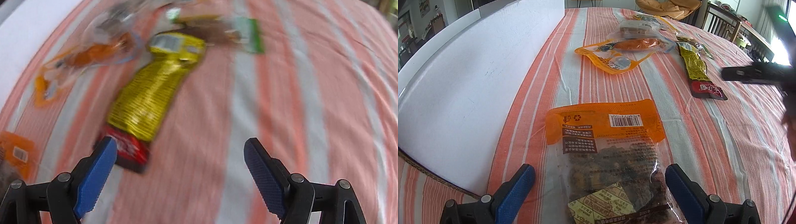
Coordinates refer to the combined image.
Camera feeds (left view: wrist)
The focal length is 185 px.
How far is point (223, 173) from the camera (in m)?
0.137
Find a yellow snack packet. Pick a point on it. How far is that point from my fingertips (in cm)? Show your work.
Where the fingertips would meet: pixel (180, 140), depth ≈ 12.9 cm
Yellow snack packet: pixel (148, 95), depth ≈ 17.4 cm
Forward = object depth - fingertip depth = 17.4 - 12.9 = 4.5 cm
Right of the fingertips ≈ -3.0 cm
Down from the fingertips ≈ -3.1 cm
Distance = √(forward² + right² + down²) = √(4.5² + (-3.0)² + (-3.1)²) = 6.2 cm
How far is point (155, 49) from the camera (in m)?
0.201
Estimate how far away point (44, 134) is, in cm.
17.5
